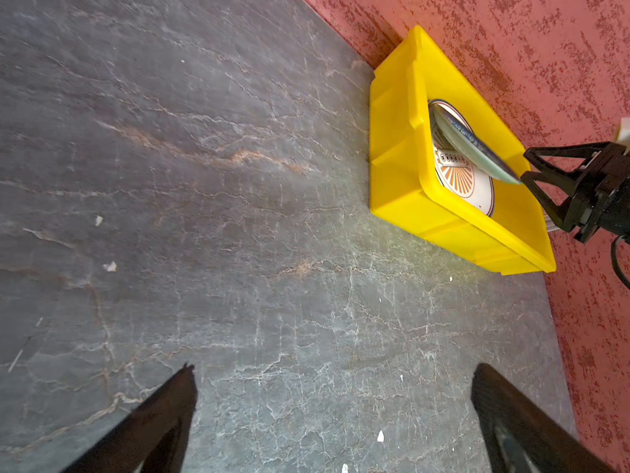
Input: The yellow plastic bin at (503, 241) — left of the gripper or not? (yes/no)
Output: no
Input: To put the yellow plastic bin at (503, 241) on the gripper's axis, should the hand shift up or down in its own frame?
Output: down
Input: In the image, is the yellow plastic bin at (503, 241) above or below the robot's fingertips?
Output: above
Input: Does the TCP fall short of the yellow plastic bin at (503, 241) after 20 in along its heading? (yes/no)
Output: no
